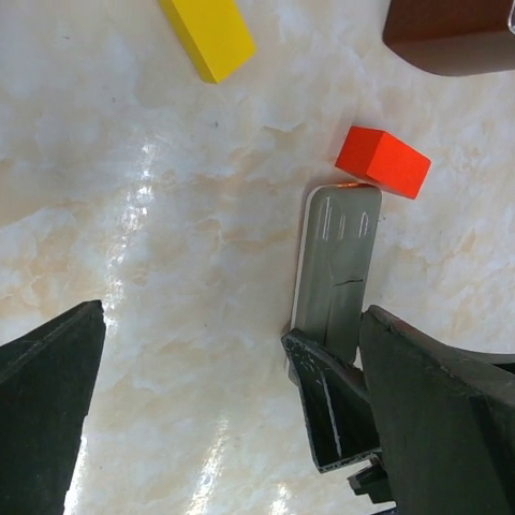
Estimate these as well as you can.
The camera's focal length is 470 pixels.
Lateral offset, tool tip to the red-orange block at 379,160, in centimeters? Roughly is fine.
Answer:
Right 8 cm.
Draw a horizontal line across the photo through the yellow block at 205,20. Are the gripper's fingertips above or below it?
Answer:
Below.
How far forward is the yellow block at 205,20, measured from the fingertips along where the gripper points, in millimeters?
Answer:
116 mm.
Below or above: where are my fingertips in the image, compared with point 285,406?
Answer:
Above.
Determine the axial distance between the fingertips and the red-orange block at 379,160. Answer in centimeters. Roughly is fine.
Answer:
12 cm.
